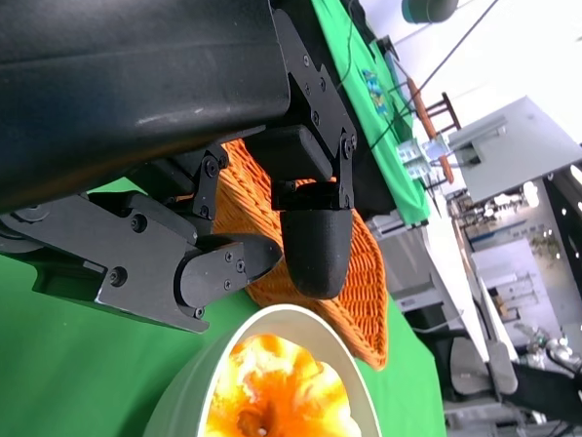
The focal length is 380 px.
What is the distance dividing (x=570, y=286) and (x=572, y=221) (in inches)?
34.89

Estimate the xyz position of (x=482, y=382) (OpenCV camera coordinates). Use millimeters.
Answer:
(865, 744, 1688)

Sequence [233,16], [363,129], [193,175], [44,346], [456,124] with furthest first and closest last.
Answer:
[456,124] → [363,129] → [44,346] → [193,175] → [233,16]

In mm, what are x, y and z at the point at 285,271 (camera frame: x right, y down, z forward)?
(-5, 46, 333)

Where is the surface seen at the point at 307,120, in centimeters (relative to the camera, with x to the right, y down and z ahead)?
(0.5, -3.0, 11.5)

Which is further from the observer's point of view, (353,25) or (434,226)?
(434,226)

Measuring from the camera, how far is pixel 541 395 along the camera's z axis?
5.698ft

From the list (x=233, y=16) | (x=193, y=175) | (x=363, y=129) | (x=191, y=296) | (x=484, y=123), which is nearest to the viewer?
(x=233, y=16)

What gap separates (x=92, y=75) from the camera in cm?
5.2

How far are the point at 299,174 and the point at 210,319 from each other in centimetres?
23.1

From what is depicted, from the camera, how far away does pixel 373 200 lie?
3.435 ft

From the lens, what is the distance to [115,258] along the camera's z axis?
0.08 m

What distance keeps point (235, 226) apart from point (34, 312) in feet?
0.49

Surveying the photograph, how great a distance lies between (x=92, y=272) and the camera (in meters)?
0.08

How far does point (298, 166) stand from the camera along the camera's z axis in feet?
0.41

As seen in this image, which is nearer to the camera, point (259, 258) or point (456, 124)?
point (259, 258)

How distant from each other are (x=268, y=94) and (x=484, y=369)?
1.98 metres

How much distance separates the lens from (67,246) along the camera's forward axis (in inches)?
2.80

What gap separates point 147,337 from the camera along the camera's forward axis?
26.7 centimetres

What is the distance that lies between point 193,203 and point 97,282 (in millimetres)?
52

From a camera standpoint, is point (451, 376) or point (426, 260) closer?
point (426, 260)

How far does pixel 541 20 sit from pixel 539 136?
74.7 cm

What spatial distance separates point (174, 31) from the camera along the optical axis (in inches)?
2.40
